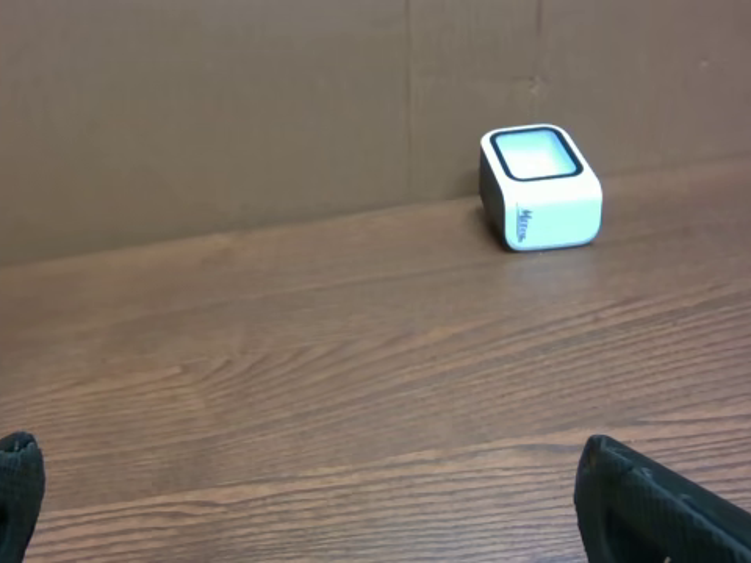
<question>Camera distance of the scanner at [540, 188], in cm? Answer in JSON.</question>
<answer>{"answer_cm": 46.8}</answer>
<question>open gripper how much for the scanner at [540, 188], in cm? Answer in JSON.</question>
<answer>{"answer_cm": 11.3}</answer>
